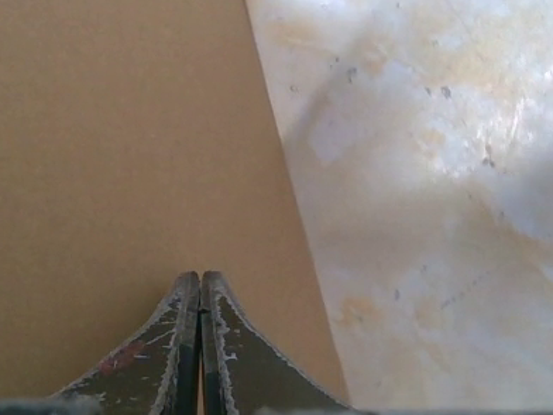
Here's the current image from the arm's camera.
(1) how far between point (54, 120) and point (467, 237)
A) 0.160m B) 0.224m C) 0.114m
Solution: C) 0.114m
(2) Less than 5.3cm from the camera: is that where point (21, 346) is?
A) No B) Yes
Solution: A) No
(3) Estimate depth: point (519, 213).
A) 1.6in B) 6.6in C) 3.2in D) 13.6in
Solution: B) 6.6in
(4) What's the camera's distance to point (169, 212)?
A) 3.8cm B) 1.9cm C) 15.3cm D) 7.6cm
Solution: C) 15.3cm
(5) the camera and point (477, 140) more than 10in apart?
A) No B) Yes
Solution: A) No
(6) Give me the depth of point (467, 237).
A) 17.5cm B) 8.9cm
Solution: A) 17.5cm
